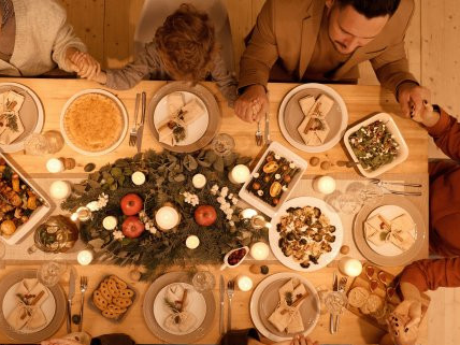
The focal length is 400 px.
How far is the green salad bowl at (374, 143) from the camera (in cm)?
205.7
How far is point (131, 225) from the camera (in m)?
1.857
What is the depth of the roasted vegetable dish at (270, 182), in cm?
201.8
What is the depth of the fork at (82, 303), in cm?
200.5
